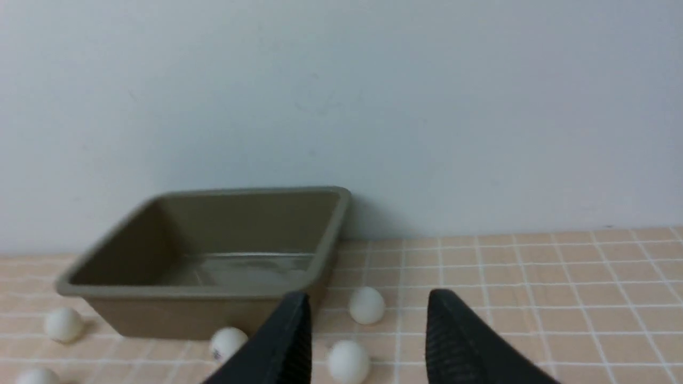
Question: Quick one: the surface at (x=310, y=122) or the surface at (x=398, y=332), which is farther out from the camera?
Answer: the surface at (x=310, y=122)

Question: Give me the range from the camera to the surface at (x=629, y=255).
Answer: roughly 58.5 centimetres

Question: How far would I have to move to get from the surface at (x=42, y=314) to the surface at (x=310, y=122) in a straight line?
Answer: roughly 44.0 centimetres

